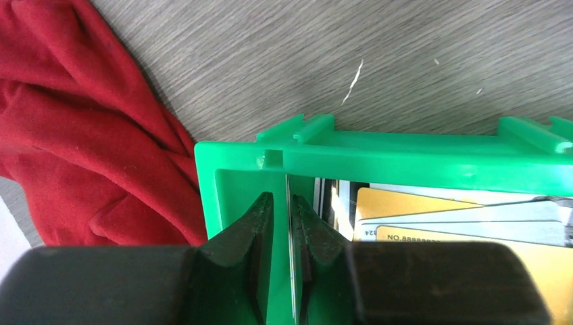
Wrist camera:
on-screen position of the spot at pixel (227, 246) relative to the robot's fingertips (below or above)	below
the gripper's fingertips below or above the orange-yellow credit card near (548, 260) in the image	above
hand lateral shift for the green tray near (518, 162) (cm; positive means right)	6.6
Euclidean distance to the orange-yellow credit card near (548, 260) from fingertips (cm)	12.1
